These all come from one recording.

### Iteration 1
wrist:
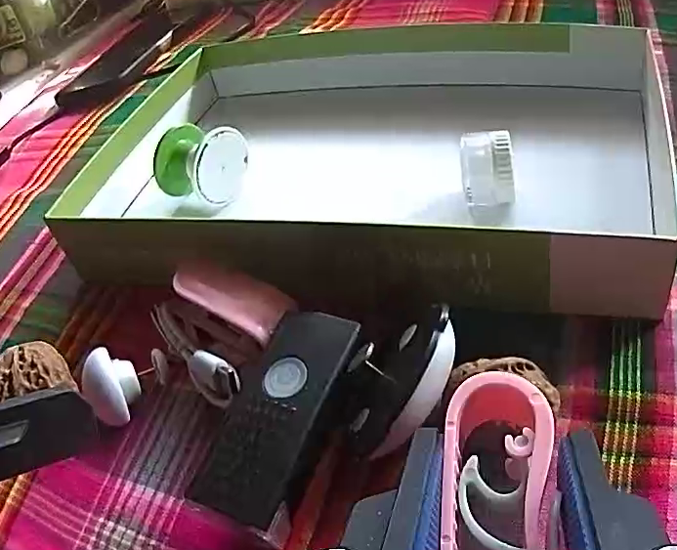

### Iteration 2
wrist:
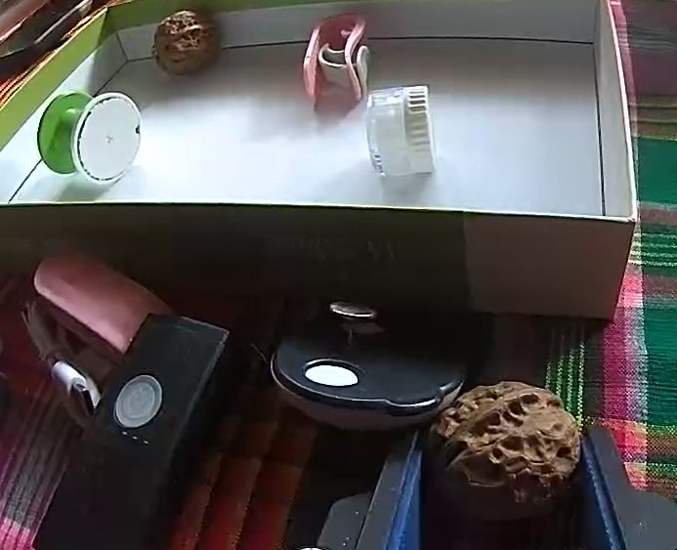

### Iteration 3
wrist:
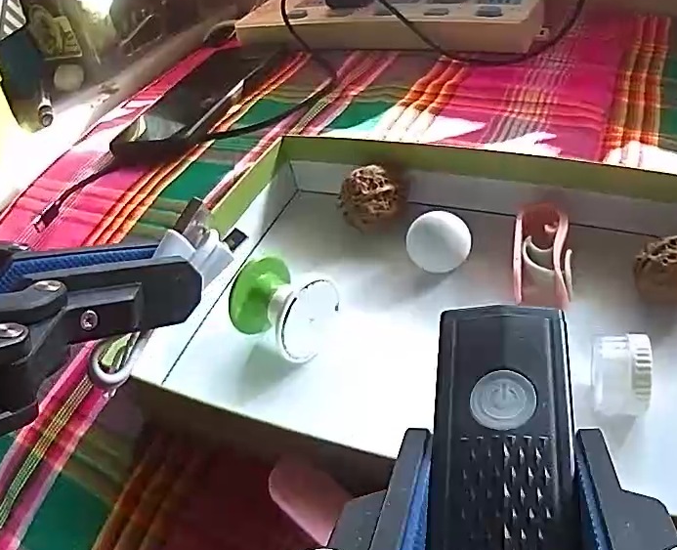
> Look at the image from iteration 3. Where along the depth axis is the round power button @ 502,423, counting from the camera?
4.2 in
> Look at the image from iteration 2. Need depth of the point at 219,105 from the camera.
9.6 in
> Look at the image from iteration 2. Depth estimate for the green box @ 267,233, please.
5.8 in
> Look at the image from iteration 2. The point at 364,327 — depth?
5.2 in
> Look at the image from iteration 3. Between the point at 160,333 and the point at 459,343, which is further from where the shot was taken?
The point at 160,333
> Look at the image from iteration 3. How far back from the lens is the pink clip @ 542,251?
9.0 in
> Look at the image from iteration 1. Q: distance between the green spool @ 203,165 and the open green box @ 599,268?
6.4 in
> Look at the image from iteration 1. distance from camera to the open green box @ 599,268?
6.3 in
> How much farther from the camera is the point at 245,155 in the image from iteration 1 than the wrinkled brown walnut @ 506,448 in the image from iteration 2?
6.3 in
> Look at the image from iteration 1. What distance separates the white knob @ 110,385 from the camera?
7.1 in
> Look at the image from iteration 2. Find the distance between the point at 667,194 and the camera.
6.5 in
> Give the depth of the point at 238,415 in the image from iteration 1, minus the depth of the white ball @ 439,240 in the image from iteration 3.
-3.1 in
